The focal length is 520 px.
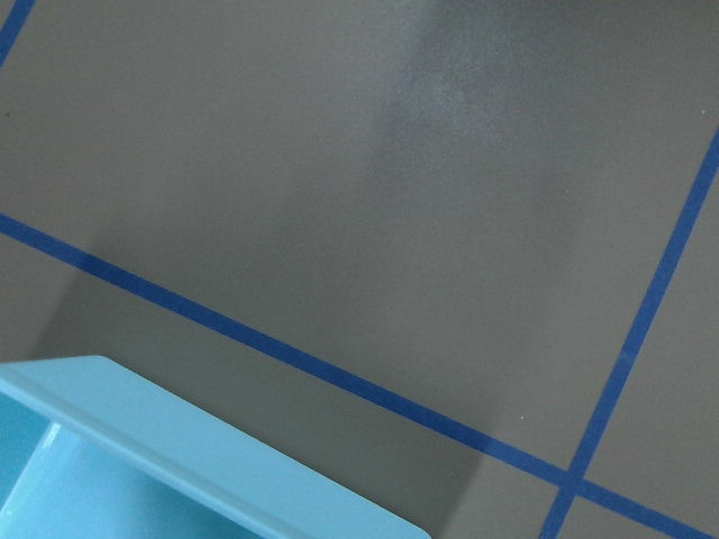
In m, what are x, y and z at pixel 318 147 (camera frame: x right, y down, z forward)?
(-0.023, -0.068, 0.295)

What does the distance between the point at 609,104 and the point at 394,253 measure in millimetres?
151

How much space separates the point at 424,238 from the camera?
0.968 feet

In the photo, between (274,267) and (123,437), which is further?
(274,267)

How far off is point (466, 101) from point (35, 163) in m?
0.247

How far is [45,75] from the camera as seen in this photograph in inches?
11.53

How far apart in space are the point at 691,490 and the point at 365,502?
0.187 m

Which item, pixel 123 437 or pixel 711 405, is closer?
pixel 123 437

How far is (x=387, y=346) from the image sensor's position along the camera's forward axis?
0.963ft

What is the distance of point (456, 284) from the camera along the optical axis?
295 mm

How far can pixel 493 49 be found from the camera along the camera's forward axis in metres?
0.298

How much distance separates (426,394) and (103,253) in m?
0.199

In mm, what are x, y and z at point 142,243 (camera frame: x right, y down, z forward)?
(-123, -14, 292)

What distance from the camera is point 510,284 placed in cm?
29.5

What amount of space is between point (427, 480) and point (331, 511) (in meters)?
0.071

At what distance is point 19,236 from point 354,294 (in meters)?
0.191

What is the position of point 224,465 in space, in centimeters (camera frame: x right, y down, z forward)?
(-6.0, 8.7, 22.8)

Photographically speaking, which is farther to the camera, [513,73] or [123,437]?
[513,73]

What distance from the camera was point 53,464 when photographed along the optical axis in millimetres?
286

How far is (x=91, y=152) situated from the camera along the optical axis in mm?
292

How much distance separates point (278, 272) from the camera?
0.962ft
